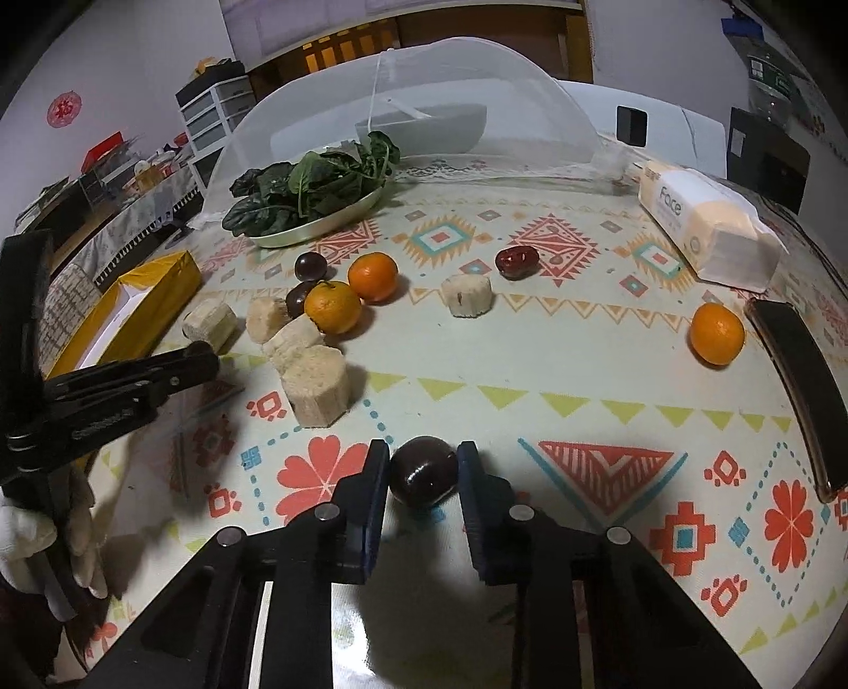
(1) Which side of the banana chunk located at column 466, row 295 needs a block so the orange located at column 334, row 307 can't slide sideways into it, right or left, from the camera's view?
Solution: left
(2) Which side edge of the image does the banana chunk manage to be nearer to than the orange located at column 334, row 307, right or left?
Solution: right
